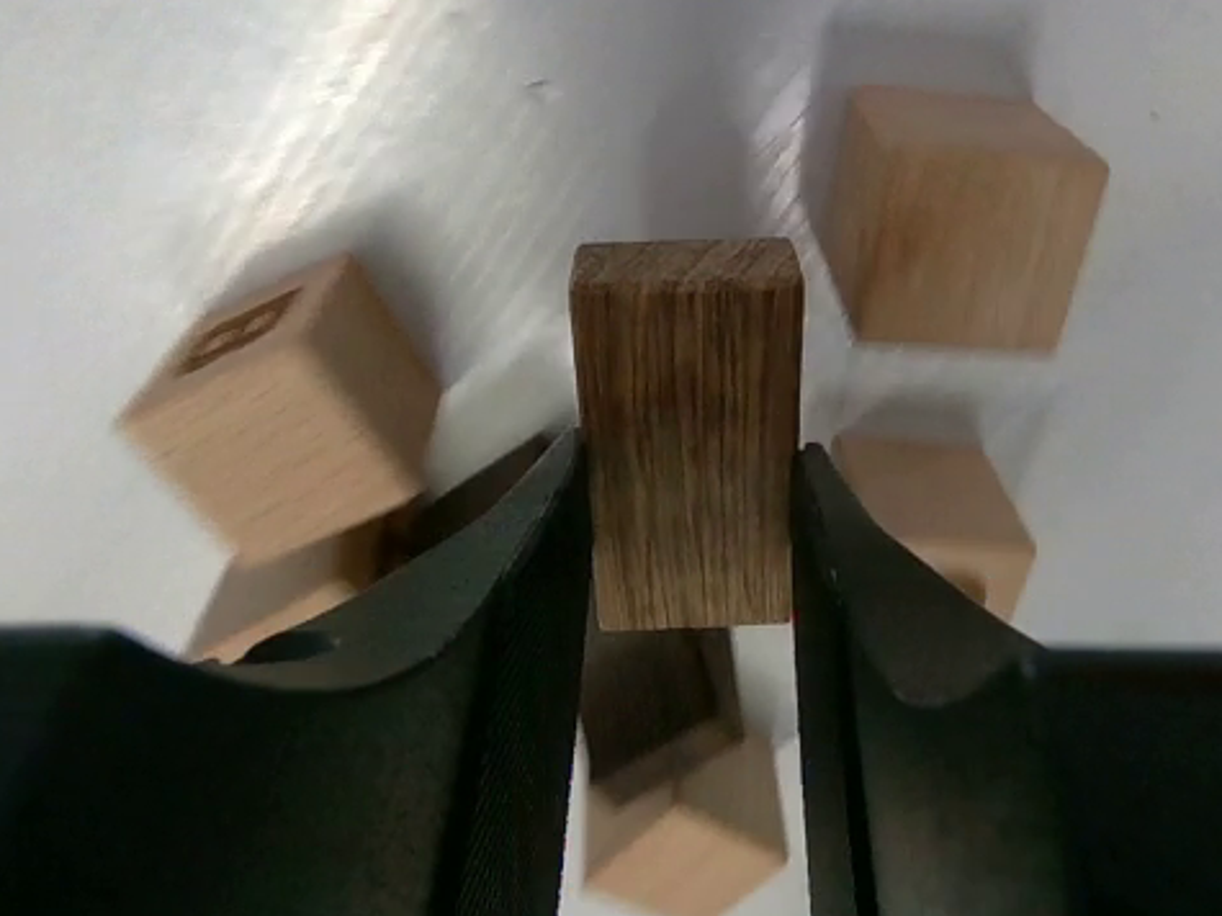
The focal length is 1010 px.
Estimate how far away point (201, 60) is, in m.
0.15
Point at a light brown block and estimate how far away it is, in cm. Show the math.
Location: (971, 196)
Opposite edges: (832, 209), (1088, 235)
Apparent size = sqrt((1088 - 832)**2 + (235 - 209)**2) = 257 px
Real size ~ 3.9 cm
Depth = focal length * real size / apparent size = 1010 * 3.9 / 257 = 15.3 cm
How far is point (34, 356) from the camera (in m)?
0.17
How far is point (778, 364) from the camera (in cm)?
13.4
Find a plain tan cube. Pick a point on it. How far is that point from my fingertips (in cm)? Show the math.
Where the fingertips would meet: at (694, 458), depth ~ 14.9 cm
Plain tan cube: at (289, 415), depth ~ 14.6 cm
Ahead = object depth - fingertip depth = 14.6 - 14.9 = -0.3 cm
Right of the fingertips ~ -5.9 cm
Down from the fingertips ~ -0.6 cm
Straight-line distance = sqrt(ahead**2 + right**2 + down**2) = sqrt((-0.3)**2 + (-5.9)**2 + (-0.6)**2) = 5.9 cm
